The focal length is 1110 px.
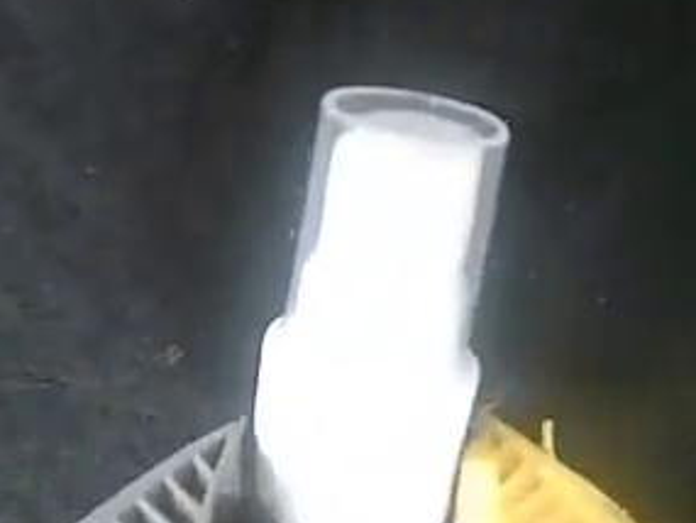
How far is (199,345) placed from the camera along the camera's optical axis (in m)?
0.130

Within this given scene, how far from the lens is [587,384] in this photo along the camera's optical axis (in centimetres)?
12.9

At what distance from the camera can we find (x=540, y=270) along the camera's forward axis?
124mm

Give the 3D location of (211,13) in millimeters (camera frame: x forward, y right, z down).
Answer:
(116, -14, -26)

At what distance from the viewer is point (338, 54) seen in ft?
0.384

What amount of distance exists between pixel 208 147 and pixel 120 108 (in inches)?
0.39

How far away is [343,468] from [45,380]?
40mm

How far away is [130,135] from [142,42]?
10 mm

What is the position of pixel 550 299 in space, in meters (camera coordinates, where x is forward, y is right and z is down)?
(0.125, 0.023, 0.004)

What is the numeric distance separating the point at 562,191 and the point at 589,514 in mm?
35

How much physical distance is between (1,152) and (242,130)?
27mm

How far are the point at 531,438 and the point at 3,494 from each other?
2.59 inches

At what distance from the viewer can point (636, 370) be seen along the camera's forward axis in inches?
5.03

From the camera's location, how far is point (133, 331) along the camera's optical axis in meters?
0.130

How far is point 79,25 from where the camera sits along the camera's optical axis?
118mm

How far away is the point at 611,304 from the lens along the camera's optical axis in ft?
0.410

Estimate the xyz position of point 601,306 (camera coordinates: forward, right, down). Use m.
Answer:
(0.125, 0.029, 0.005)

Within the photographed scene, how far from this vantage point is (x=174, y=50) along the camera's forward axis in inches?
4.64
